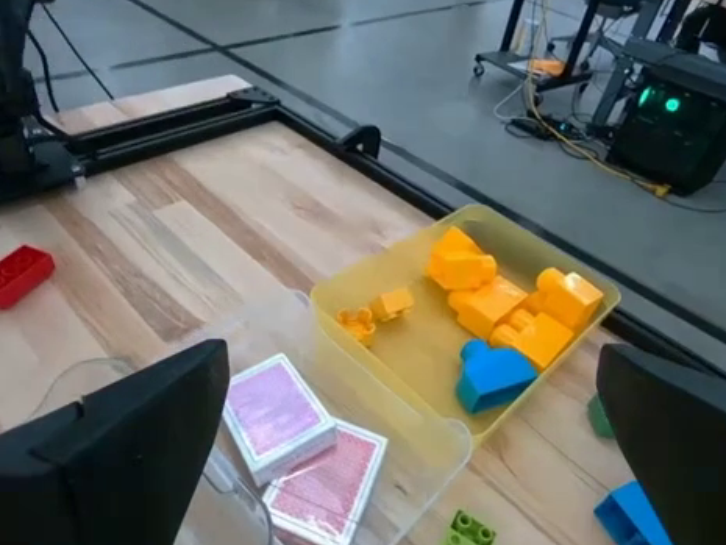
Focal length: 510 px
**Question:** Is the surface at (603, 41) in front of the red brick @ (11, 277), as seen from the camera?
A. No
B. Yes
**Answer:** A. No

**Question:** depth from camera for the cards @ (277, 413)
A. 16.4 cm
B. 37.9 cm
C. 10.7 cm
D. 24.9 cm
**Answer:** B. 37.9 cm

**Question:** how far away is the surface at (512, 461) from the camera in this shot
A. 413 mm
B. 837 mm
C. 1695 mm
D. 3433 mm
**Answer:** A. 413 mm

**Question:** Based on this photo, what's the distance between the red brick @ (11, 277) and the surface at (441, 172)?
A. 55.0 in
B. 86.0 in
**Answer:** B. 86.0 in

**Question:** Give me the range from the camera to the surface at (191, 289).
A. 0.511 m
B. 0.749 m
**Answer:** A. 0.511 m

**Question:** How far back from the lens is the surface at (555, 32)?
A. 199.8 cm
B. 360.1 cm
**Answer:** B. 360.1 cm

